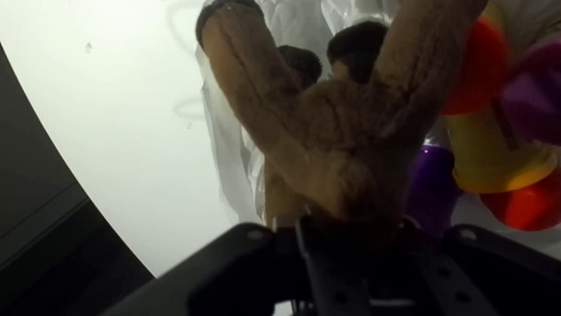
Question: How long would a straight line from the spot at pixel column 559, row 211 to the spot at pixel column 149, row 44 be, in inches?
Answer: 13.0 in

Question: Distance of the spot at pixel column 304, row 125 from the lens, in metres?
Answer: 0.114 m

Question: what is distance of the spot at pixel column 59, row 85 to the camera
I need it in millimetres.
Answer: 496 mm

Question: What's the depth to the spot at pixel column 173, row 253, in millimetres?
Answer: 598 mm

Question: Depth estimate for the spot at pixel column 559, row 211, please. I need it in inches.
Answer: 9.3 in

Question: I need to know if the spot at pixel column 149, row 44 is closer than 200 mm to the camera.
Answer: No

